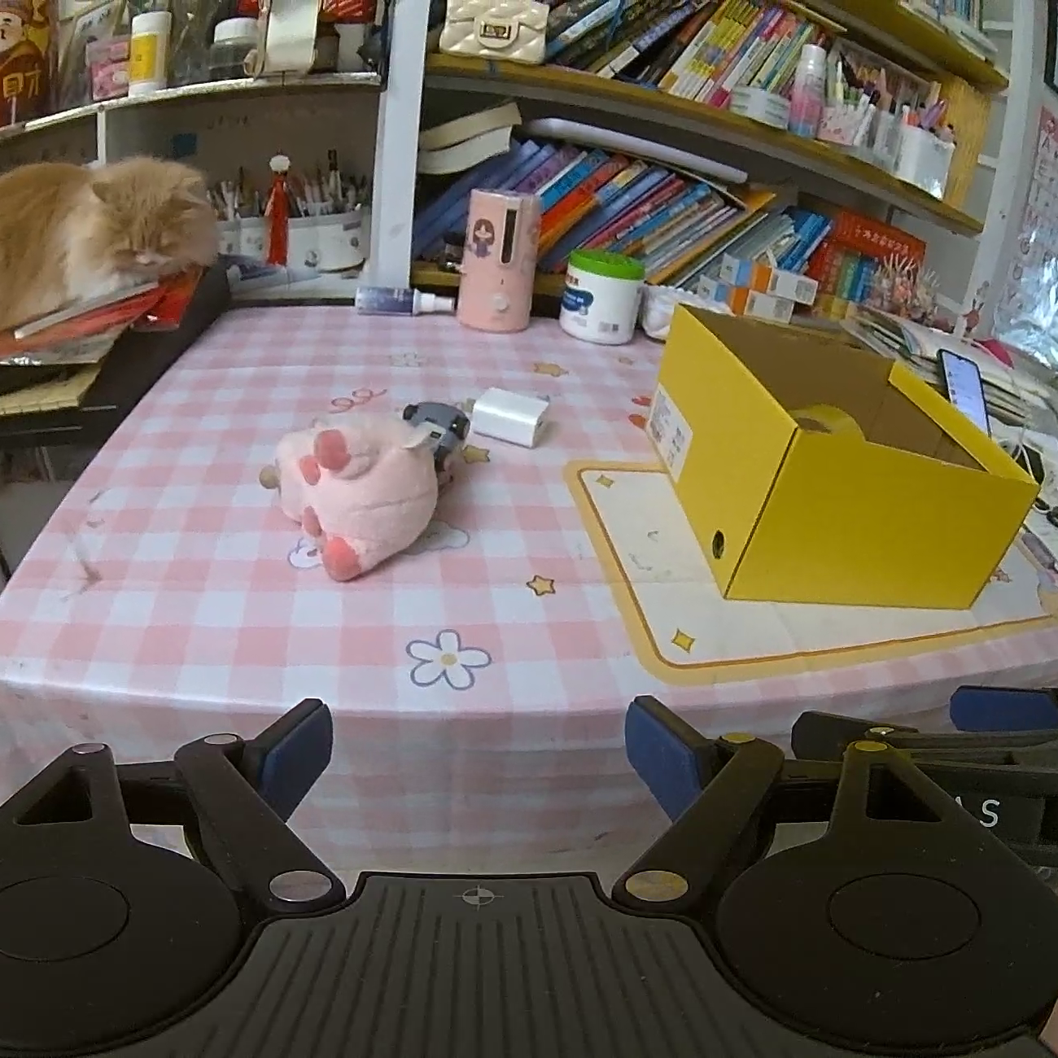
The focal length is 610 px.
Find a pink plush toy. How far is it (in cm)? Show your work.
Position in the image: (358, 483)
Edge pixels: (301, 524), (429, 429)
Apparent size = sqrt((429 - 301)^2 + (524 - 429)^2) = 159 px
Physical size ≈ 8.7 cm
Depth = focal length * physical size / apparent size = 610 * 8.7 / 159 = 33.4 cm
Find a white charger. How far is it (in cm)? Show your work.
Position in the image: (503, 417)
Edge pixels: (473, 406), (543, 425)
Apparent size = sqrt((543 - 473)^2 + (425 - 406)^2) = 73 px
Physical size ≈ 5.6 cm
Depth = focal length * physical size / apparent size = 610 * 5.6 / 73 = 46.8 cm
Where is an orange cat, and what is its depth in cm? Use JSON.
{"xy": [46, 237], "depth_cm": 46.7}
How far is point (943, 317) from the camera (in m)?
0.79
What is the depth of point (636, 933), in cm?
5.2
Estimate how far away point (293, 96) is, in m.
0.74
